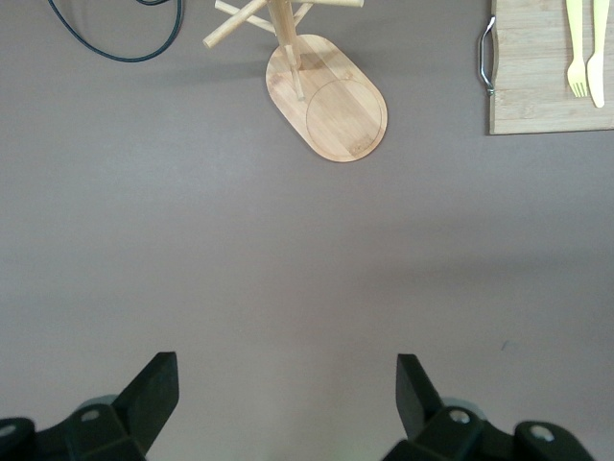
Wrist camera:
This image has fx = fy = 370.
### depth check: the point at x=590, y=45 beyond the point at x=82, y=383? Return a boolean.
False

### What is the distance between the camera and the point at x=183, y=248? Answer in mm. Roughly is fine.
Looks like 638mm.

### Distance of the point at x=590, y=45 relative to the point at x=282, y=342? Answer in mm. Roughly is fine.
roughly 678mm

